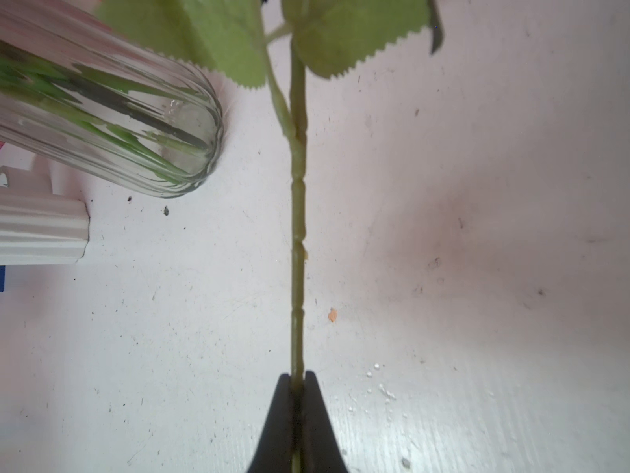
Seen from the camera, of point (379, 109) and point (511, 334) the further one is point (379, 109).
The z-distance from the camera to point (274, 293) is 18 cm.
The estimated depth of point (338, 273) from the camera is 16 cm.
